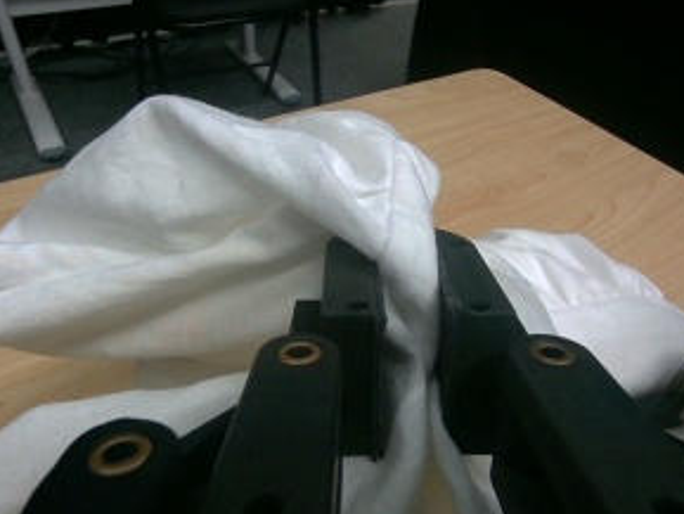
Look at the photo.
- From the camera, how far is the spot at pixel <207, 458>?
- 6.3 cm
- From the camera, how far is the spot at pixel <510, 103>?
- 56.1 cm
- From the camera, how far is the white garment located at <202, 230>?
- 12.1 cm
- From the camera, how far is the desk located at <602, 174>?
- 46.8 cm
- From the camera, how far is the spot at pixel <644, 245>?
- 39.9 cm
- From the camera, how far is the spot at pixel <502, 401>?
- 7.4 cm
